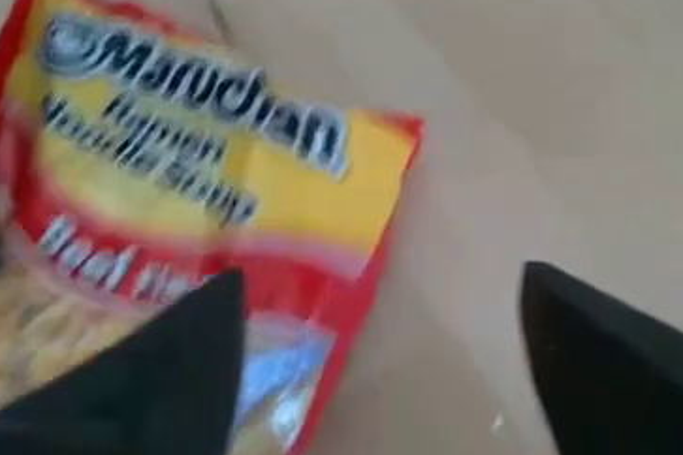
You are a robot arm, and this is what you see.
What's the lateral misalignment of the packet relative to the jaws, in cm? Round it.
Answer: The TCP must translate sideways to align with the packet, by 5cm left.
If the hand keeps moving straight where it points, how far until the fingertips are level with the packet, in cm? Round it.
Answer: The packet lies ahead of the gripper tips, along the gripper axis, by 5cm.
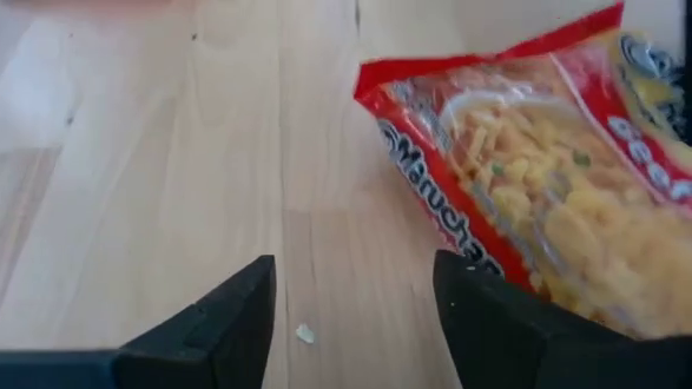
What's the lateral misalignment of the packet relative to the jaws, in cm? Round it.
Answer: The TCP must translate sideways to align with the packet, by 5cm right.
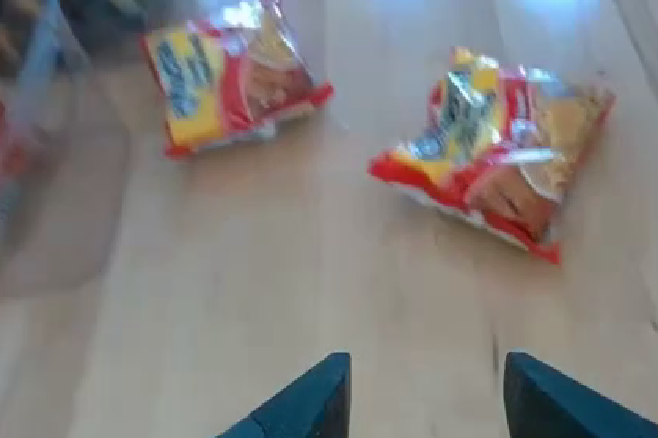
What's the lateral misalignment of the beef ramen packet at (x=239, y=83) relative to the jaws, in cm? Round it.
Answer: The TCP must translate sideways to align with the beef ramen packet at (x=239, y=83), by 11cm left.
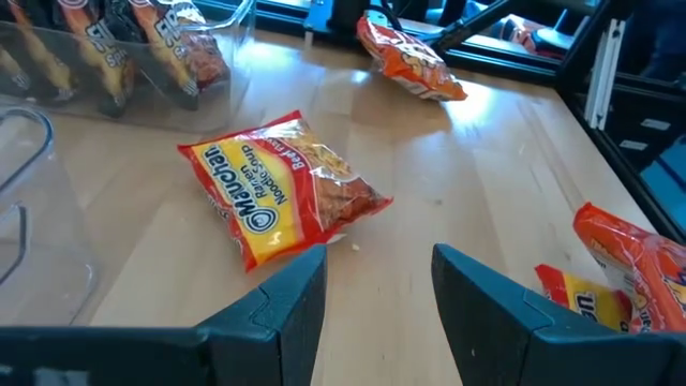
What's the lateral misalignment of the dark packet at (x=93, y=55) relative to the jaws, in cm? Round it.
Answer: The TCP must translate sideways to align with the dark packet at (x=93, y=55), by 23cm left.
